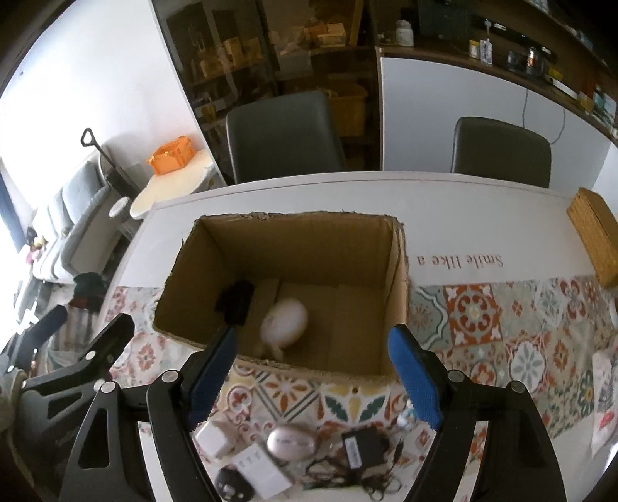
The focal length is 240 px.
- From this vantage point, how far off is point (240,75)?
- 76 cm
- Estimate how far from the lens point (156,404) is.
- 6 cm
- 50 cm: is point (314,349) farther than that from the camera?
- Nope
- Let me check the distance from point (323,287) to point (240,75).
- 102 cm
